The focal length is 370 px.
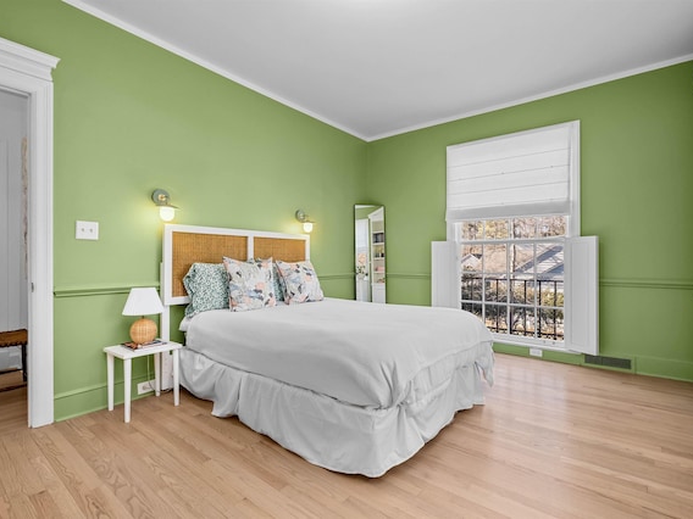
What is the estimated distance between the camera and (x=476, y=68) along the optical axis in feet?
10.9

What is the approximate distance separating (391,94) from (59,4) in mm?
2726

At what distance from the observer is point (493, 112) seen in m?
4.13

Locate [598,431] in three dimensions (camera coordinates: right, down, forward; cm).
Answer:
(153, 105, 225)

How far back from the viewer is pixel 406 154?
4819mm

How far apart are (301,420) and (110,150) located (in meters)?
2.29

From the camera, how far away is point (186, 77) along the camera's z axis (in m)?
3.13

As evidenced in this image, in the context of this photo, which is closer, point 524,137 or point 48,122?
point 48,122

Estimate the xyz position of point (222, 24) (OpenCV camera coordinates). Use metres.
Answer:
(-0.91, -1.73, 2.74)

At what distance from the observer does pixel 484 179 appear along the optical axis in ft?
13.7

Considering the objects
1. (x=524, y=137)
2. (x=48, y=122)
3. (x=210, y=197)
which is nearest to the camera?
(x=48, y=122)

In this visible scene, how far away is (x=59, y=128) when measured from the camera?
2.43m

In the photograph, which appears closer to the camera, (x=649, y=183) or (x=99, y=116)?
(x=99, y=116)

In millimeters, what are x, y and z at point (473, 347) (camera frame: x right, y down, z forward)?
(878, 609, 2558)

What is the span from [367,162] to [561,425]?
3925mm

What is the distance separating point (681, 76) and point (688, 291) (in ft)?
6.04

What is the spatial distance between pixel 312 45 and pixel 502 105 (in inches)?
88.0

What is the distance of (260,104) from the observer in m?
3.76

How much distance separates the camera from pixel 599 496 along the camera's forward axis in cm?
165

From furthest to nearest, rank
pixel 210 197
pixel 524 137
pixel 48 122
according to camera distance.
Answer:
pixel 524 137, pixel 210 197, pixel 48 122

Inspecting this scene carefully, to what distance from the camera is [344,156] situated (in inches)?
192

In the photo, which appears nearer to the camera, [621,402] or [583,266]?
[621,402]

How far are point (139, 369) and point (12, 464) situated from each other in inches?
38.3
